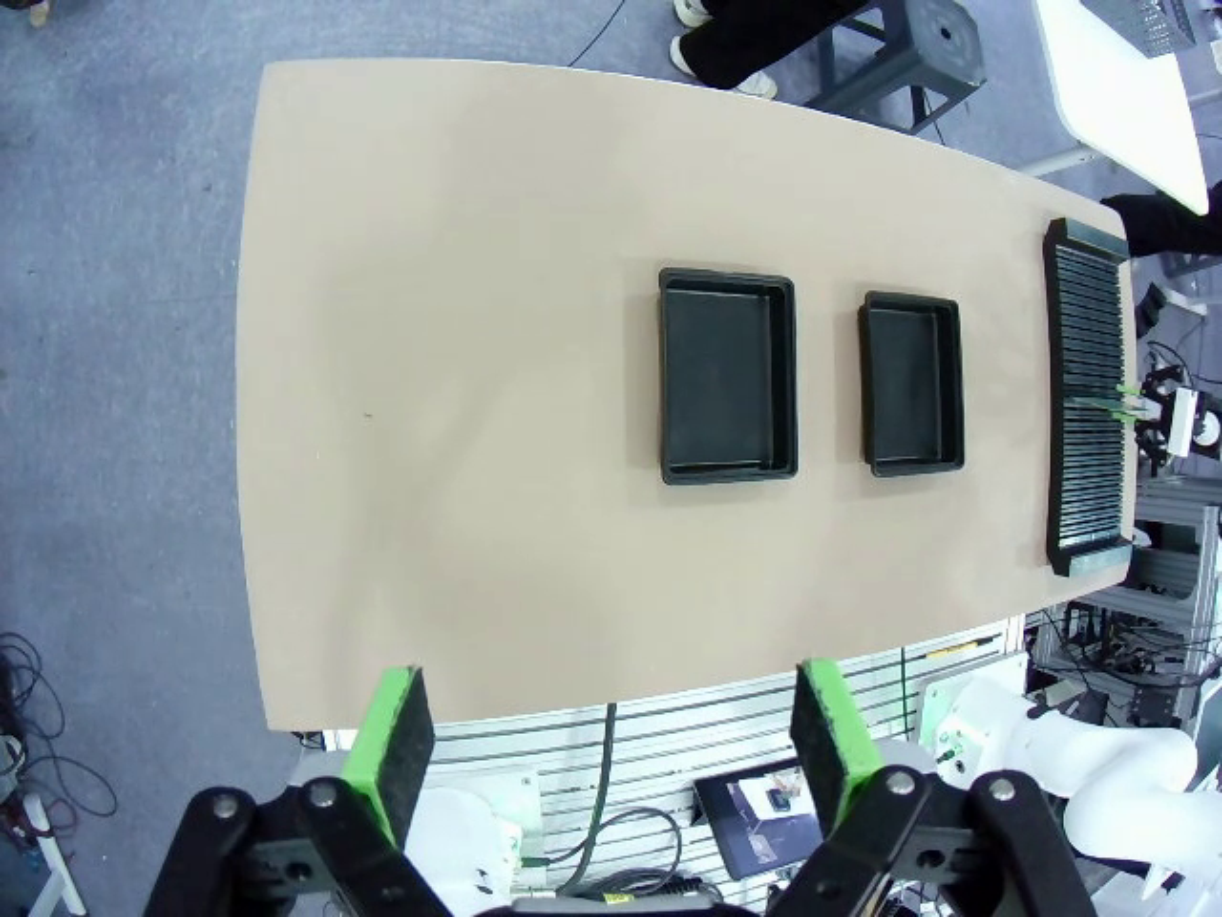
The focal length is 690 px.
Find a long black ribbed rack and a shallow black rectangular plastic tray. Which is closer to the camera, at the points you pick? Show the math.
Long black ribbed rack: at (1083, 256), depth ≈ 77.2 cm
Shallow black rectangular plastic tray: at (728, 323), depth ≈ 63.5 cm
Comparison: 63.5 < 77.2
Answer: shallow black rectangular plastic tray
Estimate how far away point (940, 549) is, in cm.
74.0
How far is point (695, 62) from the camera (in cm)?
143.1
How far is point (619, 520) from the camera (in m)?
0.616
